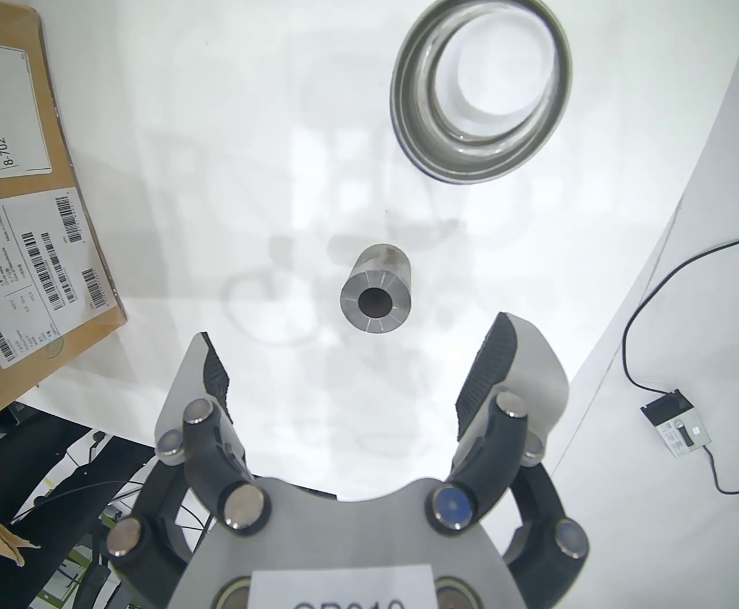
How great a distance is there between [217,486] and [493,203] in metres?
0.18

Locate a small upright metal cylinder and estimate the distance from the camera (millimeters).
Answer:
(373, 296), 156 millimeters

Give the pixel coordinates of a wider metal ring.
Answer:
(481, 86)

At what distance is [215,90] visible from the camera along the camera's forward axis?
0.506 feet

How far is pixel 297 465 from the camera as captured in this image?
33.7cm

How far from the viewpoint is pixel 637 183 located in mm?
140

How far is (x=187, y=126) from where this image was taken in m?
0.17

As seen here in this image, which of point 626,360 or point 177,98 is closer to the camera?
point 177,98

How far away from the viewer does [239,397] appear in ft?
0.95

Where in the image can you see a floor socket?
(673, 421)

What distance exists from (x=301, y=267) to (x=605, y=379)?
3.378 ft

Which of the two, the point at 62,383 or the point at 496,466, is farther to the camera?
the point at 62,383

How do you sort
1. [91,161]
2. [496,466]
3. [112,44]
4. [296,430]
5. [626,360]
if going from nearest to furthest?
[496,466], [112,44], [91,161], [296,430], [626,360]

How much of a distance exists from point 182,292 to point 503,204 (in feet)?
0.82

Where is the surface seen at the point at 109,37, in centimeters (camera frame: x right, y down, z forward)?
(-14.9, -16.2, 14.6)

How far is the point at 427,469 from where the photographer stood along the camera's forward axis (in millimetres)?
296

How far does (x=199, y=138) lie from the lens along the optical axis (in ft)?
0.56

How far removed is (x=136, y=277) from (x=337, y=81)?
0.724ft

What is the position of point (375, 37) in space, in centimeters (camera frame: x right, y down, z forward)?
(0.9, -13.4, 13.1)

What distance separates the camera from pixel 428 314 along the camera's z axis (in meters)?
0.20
